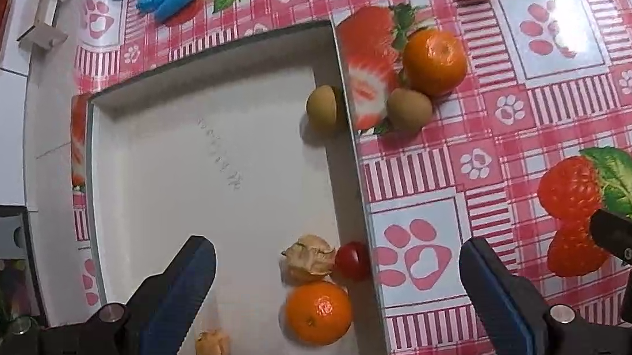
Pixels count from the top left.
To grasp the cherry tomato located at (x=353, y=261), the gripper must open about 20 mm.
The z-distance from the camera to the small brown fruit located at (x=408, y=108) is 193 mm.
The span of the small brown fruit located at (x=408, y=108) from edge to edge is 26 mm.
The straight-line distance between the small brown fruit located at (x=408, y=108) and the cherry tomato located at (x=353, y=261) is 90 mm.
